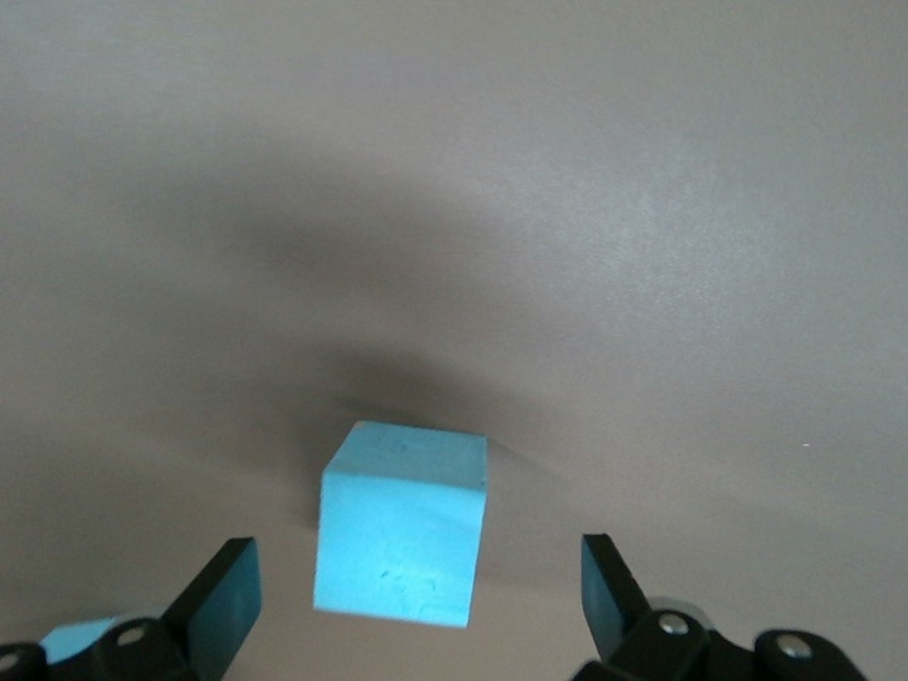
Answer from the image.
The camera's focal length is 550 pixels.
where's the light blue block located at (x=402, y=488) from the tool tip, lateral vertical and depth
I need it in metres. Left: 0.009 metres, up: 0.001 metres and forward: 0.039 metres
